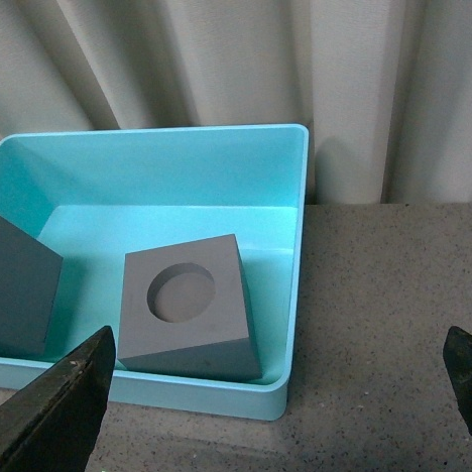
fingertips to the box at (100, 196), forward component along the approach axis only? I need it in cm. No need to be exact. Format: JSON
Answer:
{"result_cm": 36}
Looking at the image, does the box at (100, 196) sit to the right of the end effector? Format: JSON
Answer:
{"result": false}
